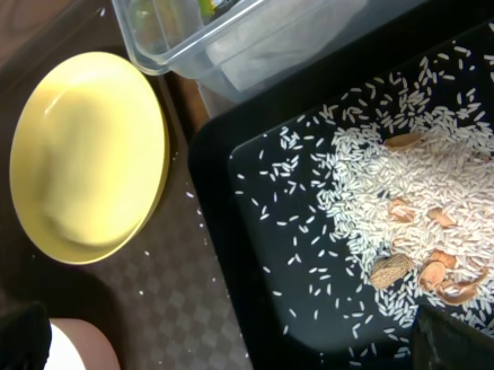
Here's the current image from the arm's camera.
- Would the yellow plate seen at (89,150) mostly fit inside a crop of the image's left half?
- yes
- For someone behind the camera facing the same way, is the yellow plate seen at (89,150) on their right-hand side?
- no
- If x were measured leftward from the right edge, which of the dark brown tray seen at (150,297) and the image centre would have the higher x, the object or the centre?
- the object
